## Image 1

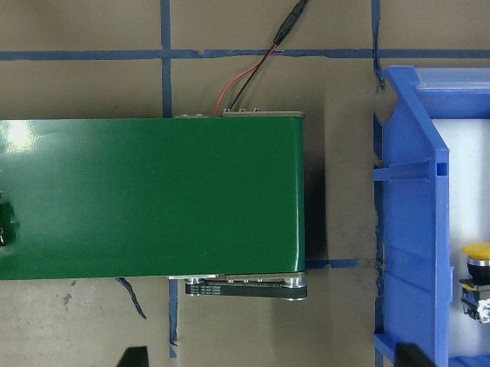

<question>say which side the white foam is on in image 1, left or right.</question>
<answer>right</answer>
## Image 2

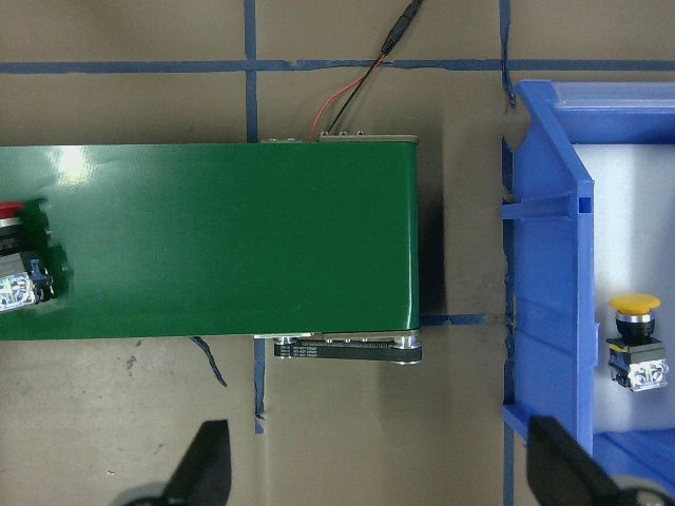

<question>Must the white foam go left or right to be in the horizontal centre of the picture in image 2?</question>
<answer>left</answer>
